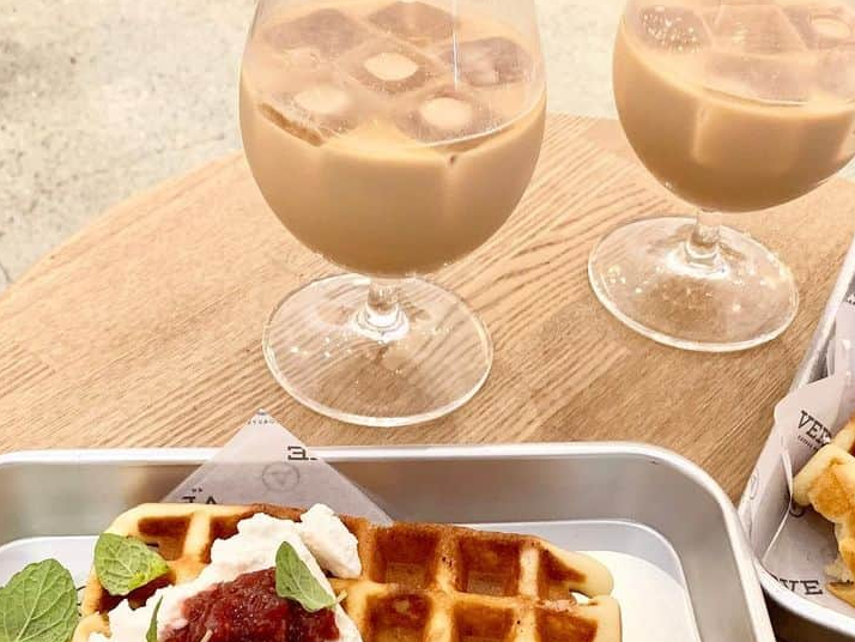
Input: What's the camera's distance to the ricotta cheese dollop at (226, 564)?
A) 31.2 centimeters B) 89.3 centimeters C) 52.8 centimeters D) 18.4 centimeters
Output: C
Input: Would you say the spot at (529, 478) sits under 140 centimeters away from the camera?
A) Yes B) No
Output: A
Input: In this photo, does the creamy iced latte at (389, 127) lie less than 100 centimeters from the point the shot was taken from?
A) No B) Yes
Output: B
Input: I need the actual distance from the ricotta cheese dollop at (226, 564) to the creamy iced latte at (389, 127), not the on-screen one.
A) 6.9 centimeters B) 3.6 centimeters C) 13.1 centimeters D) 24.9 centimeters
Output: C
